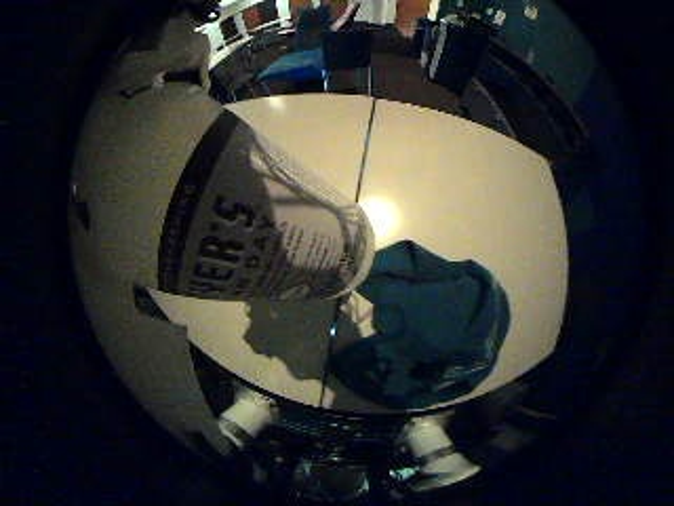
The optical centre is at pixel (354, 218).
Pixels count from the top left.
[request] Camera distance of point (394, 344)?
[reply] 19.5 centimetres
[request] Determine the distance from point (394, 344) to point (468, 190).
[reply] 37.2 centimetres
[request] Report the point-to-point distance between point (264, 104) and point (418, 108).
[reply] 54.8 centimetres
